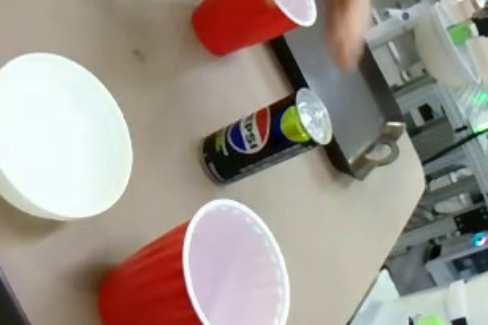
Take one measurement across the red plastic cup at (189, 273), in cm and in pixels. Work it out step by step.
Physical span ≈ 11.7 cm
Opposite edges: (115, 269), (287, 280)
Apparent span = √((287 − 115)² + (280 − 269)²) = 172 px
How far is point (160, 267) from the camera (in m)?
0.339
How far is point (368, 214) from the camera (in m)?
0.751
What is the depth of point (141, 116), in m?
0.491
